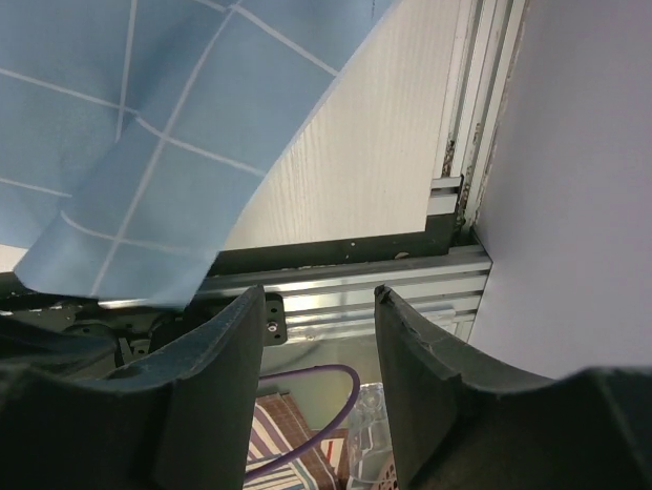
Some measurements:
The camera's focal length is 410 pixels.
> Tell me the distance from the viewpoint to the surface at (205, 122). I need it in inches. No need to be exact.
Around 10 in
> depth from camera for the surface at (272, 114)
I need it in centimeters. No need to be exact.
Around 25 cm
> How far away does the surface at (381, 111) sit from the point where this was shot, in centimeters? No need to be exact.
Around 30 cm
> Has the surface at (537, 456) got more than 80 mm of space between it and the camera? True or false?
False
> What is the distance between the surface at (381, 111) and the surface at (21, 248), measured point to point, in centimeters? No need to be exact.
Around 31 cm
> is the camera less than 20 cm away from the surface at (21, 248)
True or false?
False
